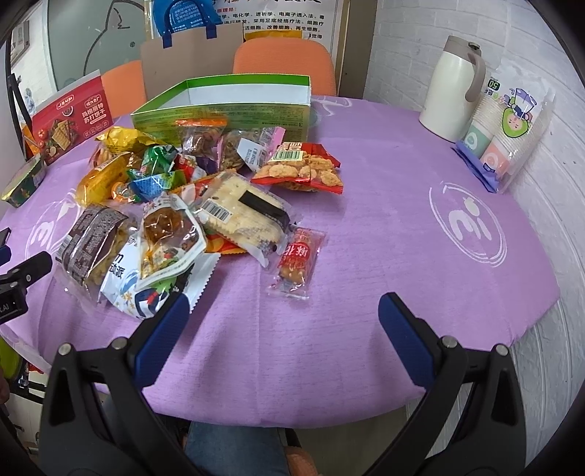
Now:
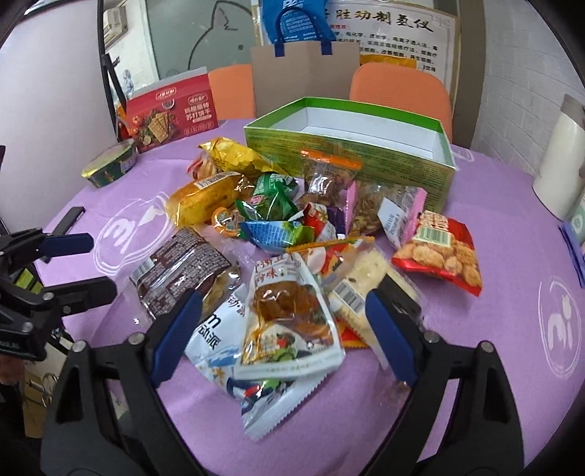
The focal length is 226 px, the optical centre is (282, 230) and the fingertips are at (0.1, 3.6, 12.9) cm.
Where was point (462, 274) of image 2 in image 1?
[318, 178]
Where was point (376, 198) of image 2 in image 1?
[234, 140]
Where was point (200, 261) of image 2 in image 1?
[104, 220]
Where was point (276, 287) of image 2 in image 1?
[155, 214]
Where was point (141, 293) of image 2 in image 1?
[66, 263]
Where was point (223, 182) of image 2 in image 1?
[117, 161]
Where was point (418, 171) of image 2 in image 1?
[276, 114]
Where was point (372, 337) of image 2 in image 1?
[245, 240]
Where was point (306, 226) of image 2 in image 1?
[177, 170]
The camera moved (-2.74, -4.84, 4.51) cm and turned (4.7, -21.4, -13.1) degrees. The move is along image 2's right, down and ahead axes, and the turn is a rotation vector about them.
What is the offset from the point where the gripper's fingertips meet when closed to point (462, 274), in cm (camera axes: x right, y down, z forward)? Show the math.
In image 1: (318, 178)
Lens distortion: too large to triangulate
Depth by eye: about 13.1 cm
Right of the camera: about 14.0 cm
Down from the camera: about 3.4 cm
From the fingertips = (right, down, depth) - fingertips = (14.0, 3.4, 13.1) - (0.1, 3.6, 12.9) = (13.9, -0.2, 0.2) cm
Would closing now pinch that exact spot? no
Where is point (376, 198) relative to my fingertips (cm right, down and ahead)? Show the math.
In image 1: (234, 140)
Lens distortion: too large to triangulate
Depth by eye: about 20.0 cm
Right of the camera: about 8.9 cm
Down from the camera: about -3.0 cm
From the fingertips = (right, down, depth) - fingertips = (8.9, -3.0, 20.0) - (0.1, 3.6, 12.9) = (8.8, -6.6, 7.1) cm
Would closing now pinch that exact spot? no
